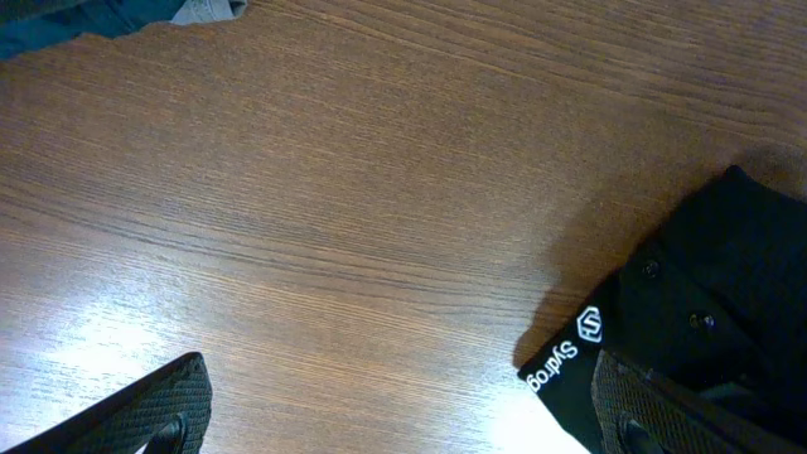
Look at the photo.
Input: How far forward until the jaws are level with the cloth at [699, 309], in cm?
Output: 12.4 cm
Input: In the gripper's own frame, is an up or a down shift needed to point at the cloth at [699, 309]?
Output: down
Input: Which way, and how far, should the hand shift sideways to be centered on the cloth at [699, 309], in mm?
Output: right 174 mm
